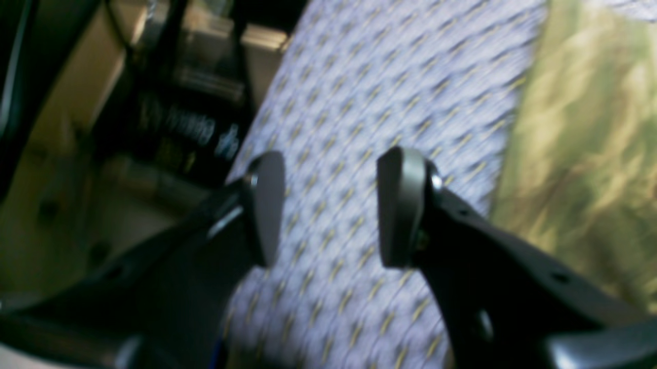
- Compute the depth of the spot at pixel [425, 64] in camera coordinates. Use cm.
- 26.9 centimetres, roughly.
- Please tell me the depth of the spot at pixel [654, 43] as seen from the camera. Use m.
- Looks like 0.225 metres.
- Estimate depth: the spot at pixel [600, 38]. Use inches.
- Looks like 9.3 inches.
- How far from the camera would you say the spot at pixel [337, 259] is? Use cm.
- The spot at pixel [337, 259] sits about 24.9 centimetres away.
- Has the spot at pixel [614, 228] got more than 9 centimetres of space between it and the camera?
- yes
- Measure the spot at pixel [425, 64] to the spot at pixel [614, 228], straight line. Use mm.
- I'd say 203 millimetres.
